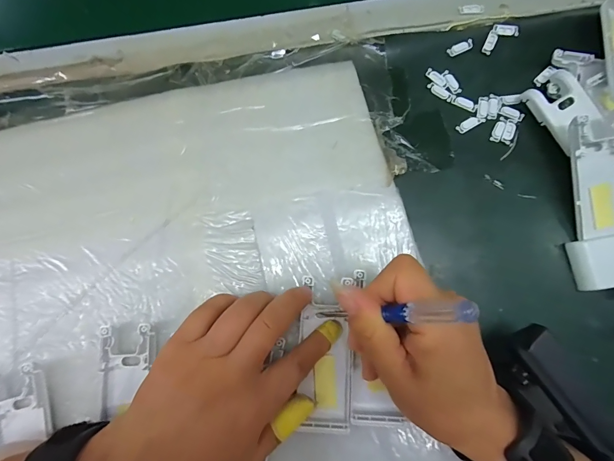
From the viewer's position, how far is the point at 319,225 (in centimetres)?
27.0

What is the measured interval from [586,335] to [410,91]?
9.59 inches

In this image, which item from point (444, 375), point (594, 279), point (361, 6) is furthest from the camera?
point (361, 6)

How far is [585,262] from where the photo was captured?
0.262m

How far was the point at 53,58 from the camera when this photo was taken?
302mm

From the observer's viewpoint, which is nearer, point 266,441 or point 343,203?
point 266,441

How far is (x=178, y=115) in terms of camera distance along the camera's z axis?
0.279 metres

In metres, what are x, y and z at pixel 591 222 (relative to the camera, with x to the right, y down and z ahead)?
(0.228, -0.006, 0.267)

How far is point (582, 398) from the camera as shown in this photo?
254 millimetres

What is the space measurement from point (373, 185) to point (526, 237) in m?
0.133

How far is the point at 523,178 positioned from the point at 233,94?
25.7cm

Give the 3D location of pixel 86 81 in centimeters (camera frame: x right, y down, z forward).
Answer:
(-19.2, -13.0, 29.0)

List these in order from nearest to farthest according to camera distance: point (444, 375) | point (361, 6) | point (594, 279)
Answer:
1. point (444, 375)
2. point (594, 279)
3. point (361, 6)

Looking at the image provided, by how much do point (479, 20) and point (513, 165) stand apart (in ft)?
0.461

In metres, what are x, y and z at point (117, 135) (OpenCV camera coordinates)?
(-0.157, -0.079, 0.277)

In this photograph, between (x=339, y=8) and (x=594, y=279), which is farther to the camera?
(x=339, y=8)

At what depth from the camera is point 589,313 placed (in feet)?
0.864

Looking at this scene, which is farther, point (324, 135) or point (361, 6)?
point (361, 6)

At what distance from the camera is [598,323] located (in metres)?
0.262

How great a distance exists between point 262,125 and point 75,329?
0.215 meters

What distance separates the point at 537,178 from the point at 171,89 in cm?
32.0

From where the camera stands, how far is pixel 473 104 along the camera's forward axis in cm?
29.3

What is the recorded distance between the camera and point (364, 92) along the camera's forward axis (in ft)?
0.958
